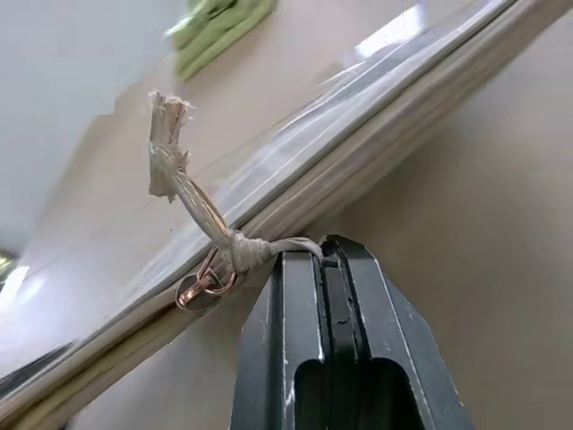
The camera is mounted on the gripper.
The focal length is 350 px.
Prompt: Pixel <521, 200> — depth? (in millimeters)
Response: 117 mm

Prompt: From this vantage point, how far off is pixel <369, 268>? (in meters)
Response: 0.074 m

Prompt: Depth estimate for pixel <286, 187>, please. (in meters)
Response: 0.091 m

